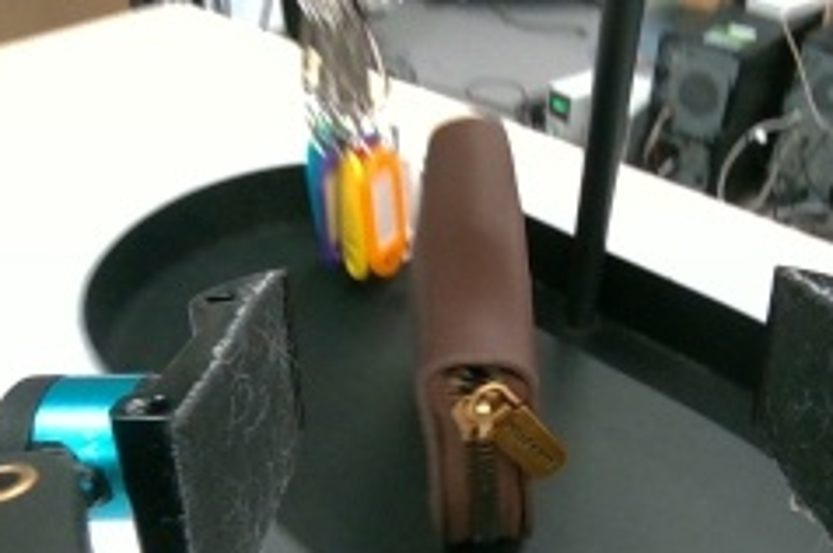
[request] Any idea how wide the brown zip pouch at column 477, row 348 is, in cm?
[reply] Roughly 2.5cm
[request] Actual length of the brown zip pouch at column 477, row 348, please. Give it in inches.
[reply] Roughly 4.5in
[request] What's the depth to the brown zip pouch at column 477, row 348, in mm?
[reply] Roughly 152mm
